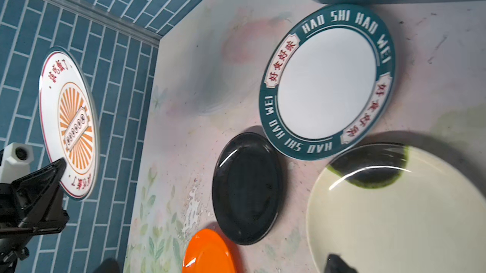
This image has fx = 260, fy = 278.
Relative to the gripper, the lettered plate located at 329,74 is on the right.
The cream plate located at 398,212 lies ahead of the gripper tips, along the gripper axis, by 11.0 cm.
The photo places the lettered plate located at 329,74 at a depth of 32.4 cm.
